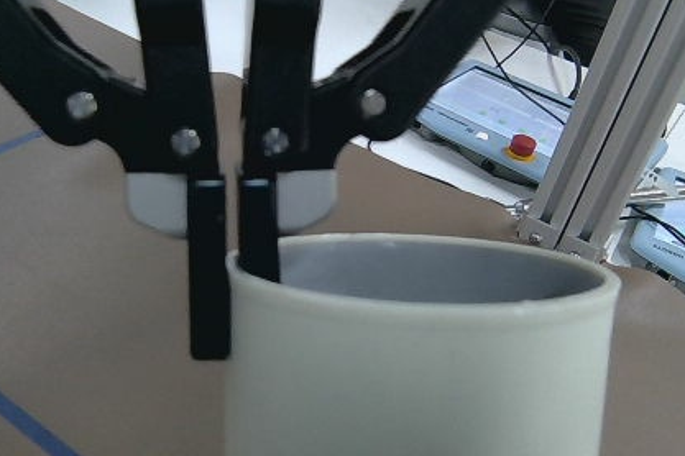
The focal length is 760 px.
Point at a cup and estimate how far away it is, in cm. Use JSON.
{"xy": [419, 376], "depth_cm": 13.4}
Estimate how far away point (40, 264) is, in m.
0.51
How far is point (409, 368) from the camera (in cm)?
13.4
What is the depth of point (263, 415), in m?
0.15
